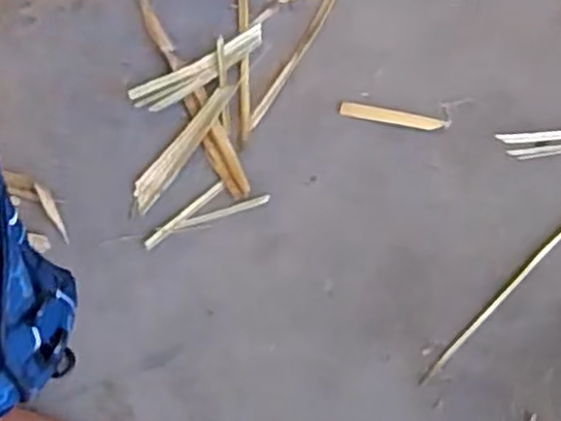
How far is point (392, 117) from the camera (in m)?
0.51
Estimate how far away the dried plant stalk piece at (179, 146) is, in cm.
50.6
